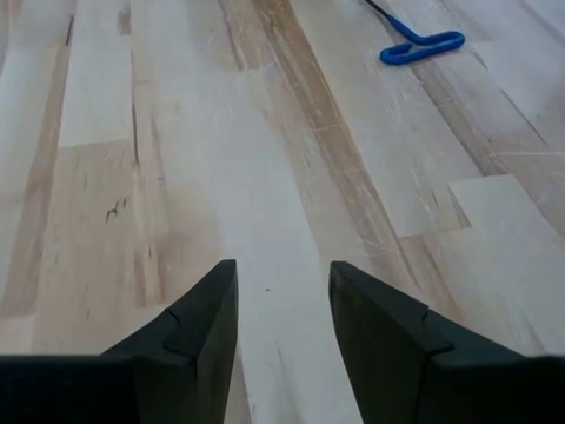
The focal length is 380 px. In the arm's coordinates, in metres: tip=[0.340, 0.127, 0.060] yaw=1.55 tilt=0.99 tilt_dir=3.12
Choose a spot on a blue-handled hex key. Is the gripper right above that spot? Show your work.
Blue-handled hex key: pixel (441, 41)
Going straight down, the gripper lands at: (274, 349)
Error right in the picture ≈ 0.142 m
Error up in the picture ≈ 0.243 m
Picture right, in the arm's axes = (cos(yaw), sin(yaw)) = (cos(1.55), sin(1.55)) = (0.021, 1.000)
Picture up, in the arm's axes = (-sin(yaw), cos(yaw)) = (-1.000, 0.021)
Move = error right × picture right + error up × picture up = 0.142 × (0.021, 1.000) + 0.243 × (-1.000, 0.021) = (-0.240, 0.147) m
New position = tip + move = (0.340, 0.127) + (-0.240, 0.147) = (0.100, 0.274) m
Length of the move = √((-0.240)² + 0.147²) = 0.281 m
Lined up (within 0.02 m)? 0.281 ≥ 0.02, so no
